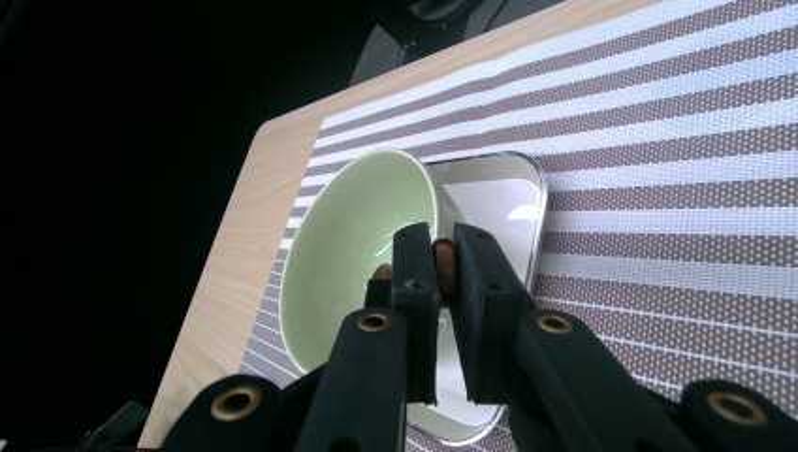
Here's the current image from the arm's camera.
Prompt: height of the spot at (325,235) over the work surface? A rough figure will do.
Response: 54mm

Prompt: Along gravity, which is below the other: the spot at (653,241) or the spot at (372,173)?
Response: The spot at (653,241)

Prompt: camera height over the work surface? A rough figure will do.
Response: 187mm

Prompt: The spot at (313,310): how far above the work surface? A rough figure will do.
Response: 51mm

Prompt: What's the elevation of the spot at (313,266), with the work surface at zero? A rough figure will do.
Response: 54mm

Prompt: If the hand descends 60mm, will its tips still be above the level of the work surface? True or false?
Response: True

